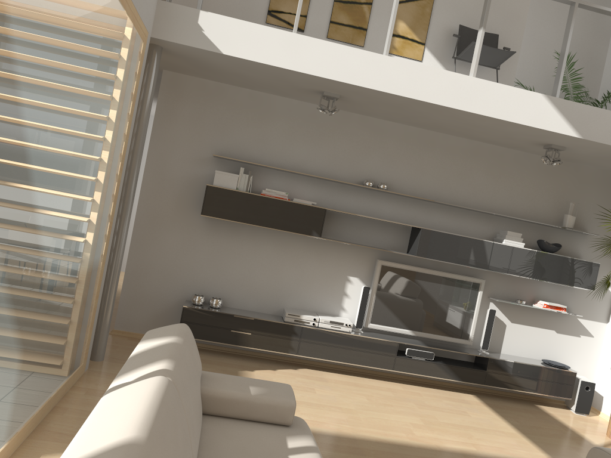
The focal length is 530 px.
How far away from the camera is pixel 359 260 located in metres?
5.64

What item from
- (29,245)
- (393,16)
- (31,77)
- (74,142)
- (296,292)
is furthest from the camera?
(296,292)

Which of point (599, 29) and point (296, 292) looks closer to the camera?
point (296, 292)

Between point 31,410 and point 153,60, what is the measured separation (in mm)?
2811

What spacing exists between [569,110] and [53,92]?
4.19 meters

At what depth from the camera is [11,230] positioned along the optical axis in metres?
2.26

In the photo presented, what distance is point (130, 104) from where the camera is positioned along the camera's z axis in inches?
157

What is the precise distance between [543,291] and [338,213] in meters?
2.51

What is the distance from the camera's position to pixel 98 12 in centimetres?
284

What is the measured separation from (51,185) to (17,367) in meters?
0.93

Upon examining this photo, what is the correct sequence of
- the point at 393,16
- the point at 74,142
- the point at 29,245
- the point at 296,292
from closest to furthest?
the point at 29,245 → the point at 74,142 → the point at 393,16 → the point at 296,292

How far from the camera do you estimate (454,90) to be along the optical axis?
14.9ft

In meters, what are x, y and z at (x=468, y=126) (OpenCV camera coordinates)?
(1.57, -0.99, 5.11)

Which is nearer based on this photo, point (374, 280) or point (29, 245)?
point (29, 245)

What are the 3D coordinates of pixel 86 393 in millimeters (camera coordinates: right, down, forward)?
(-1562, 1174, 3779)

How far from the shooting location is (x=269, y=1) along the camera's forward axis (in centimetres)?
538

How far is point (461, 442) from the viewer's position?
4267 millimetres

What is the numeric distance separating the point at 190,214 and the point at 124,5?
2437 mm

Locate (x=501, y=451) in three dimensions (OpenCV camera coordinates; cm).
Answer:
(157, 178, 423)

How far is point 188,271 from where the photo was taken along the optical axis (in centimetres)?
541

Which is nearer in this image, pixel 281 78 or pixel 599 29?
pixel 281 78

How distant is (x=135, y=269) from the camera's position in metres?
5.34

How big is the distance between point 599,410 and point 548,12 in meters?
4.97
